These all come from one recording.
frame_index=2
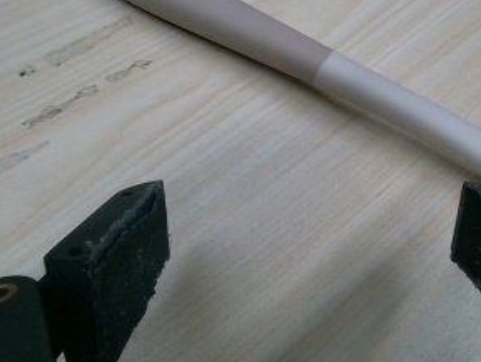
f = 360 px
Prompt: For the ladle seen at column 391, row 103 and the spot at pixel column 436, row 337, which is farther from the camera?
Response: The ladle seen at column 391, row 103.

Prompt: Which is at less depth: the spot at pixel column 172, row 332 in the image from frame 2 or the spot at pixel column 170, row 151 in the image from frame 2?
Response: The spot at pixel column 172, row 332 in the image from frame 2.

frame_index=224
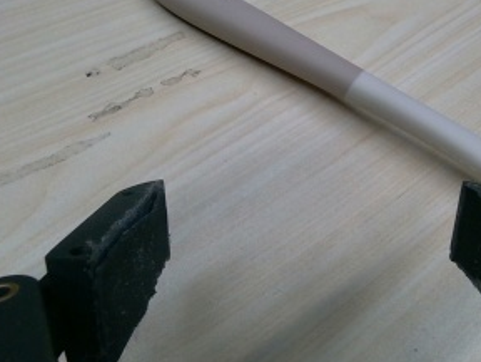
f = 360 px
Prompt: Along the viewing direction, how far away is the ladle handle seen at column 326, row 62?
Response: Approx. 15.4 cm.

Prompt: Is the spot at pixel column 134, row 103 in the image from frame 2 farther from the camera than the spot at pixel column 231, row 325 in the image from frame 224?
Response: Yes.

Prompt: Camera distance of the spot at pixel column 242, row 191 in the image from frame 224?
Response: Approx. 14.0 cm.

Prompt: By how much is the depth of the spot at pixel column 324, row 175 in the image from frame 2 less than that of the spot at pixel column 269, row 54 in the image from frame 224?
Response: 3.8 cm.

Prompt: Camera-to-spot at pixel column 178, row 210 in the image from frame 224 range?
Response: Approx. 13.8 cm.

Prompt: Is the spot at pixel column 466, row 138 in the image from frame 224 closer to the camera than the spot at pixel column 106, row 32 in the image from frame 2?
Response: Yes.

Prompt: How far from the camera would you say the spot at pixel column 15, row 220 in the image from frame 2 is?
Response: Approx. 12.6 cm.

